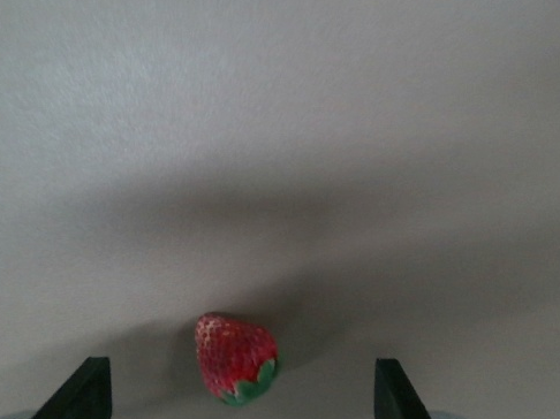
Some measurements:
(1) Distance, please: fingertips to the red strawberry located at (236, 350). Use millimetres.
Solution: 7 mm
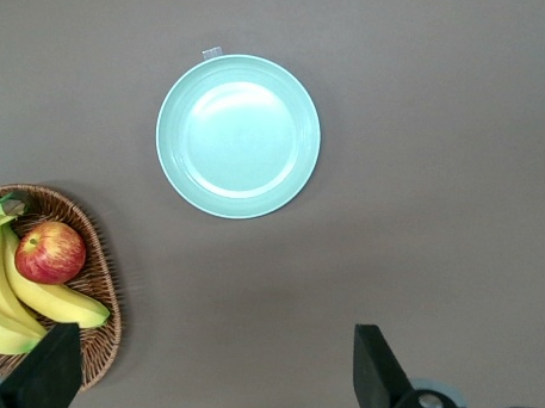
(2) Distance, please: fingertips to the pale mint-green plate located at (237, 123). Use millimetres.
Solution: 423 mm
